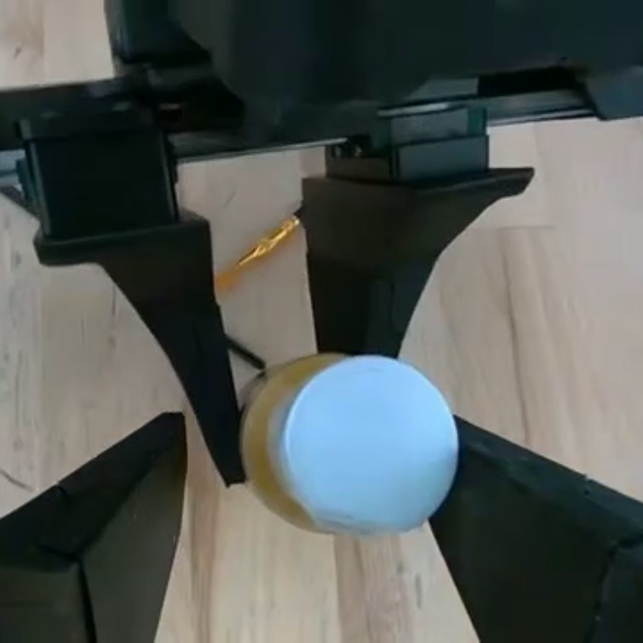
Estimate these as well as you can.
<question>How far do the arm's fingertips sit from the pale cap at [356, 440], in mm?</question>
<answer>24mm</answer>
